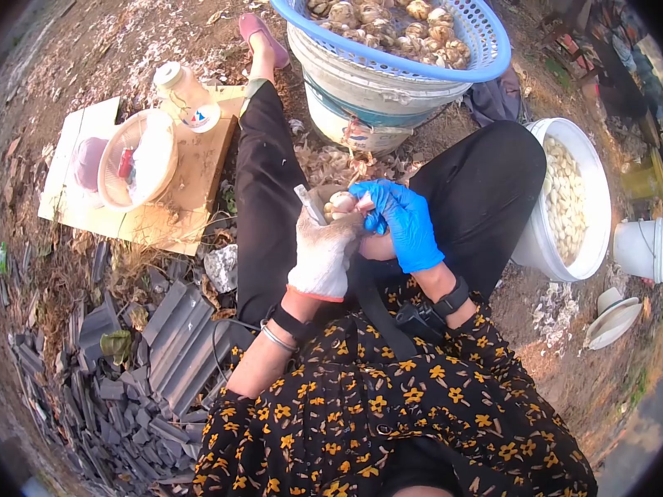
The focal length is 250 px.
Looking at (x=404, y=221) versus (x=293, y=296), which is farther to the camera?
(x=293, y=296)

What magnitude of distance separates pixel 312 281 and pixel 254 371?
147 mm

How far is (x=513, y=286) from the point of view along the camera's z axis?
0.685 meters

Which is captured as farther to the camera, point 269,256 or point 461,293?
point 269,256

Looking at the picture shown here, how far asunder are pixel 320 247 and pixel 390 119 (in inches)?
10.31

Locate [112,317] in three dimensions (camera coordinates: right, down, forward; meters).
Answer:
(-0.679, 0.212, 0.545)

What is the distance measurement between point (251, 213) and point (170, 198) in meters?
0.342

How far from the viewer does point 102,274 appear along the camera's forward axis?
0.568 meters

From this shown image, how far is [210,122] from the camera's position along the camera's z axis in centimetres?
56.9

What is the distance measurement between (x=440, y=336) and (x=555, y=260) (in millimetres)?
241

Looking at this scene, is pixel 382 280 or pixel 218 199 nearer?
pixel 382 280

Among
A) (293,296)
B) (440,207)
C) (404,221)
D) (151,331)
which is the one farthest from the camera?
(151,331)

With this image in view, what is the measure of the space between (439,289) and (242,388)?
28.6 centimetres

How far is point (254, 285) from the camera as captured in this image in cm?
42.0

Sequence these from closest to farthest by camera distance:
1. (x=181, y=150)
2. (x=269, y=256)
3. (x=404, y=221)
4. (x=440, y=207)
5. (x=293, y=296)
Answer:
(x=404, y=221), (x=293, y=296), (x=440, y=207), (x=269, y=256), (x=181, y=150)

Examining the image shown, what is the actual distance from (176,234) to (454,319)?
621mm

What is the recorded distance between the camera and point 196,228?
1.839ft

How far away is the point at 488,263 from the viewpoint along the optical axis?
0.309 m

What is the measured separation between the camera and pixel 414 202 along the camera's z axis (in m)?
0.283

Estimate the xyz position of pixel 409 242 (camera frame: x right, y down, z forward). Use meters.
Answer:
(0.087, -0.006, 0.275)

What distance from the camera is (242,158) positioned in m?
0.446

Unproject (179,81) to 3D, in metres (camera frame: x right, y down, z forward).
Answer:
(-0.317, -0.353, 0.375)

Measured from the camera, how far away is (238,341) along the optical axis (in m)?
0.381
